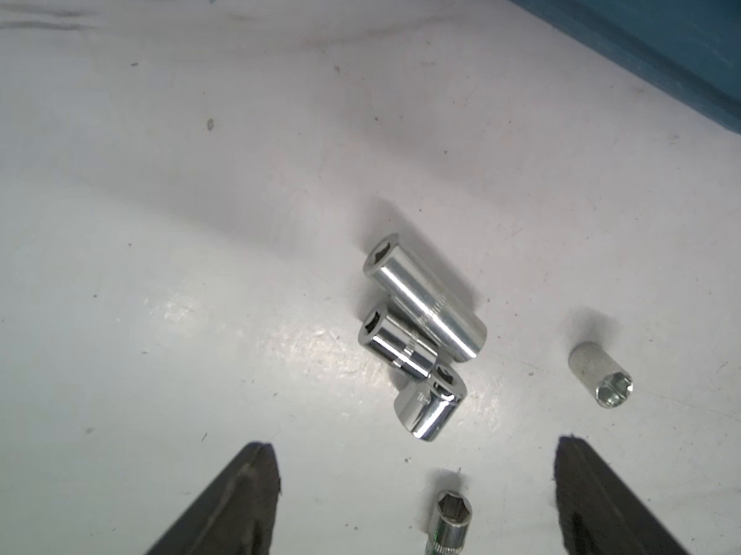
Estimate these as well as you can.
Seen from the wrist camera, the dark-blue tray at x=624, y=13 is offset from the fingertips by 72mm right.
The z-distance from the camera to the dark-blue tray at x=624, y=13 is 132mm.
